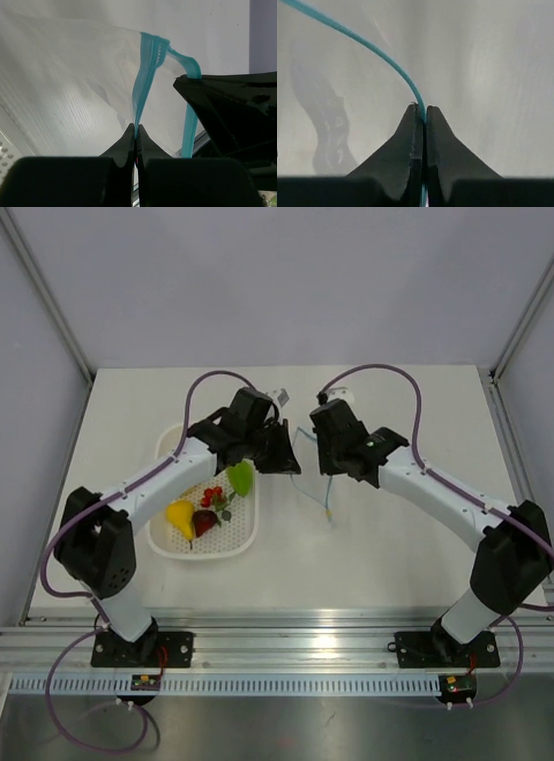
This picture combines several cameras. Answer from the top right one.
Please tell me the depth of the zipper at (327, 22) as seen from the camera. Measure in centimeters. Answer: Looks like 30.0 centimeters.
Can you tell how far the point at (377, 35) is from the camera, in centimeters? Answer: Its depth is about 30.0 centimeters.
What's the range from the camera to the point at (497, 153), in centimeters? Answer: Maybe 31.5 centimeters.
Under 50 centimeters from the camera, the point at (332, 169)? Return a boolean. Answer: true
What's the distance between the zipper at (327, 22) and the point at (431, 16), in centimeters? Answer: Roughly 8.7 centimeters.
